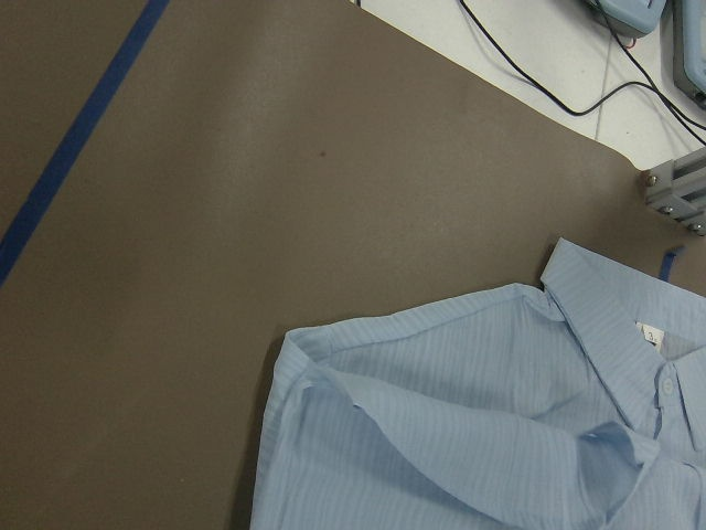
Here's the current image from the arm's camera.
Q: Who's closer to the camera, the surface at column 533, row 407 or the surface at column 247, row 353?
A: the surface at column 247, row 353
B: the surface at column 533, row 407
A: A
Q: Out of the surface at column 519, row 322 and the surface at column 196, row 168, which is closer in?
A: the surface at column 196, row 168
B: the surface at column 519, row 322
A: A
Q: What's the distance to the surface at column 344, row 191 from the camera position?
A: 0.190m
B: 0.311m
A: B
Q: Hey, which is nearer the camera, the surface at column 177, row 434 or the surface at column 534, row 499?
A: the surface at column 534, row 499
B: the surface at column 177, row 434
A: B
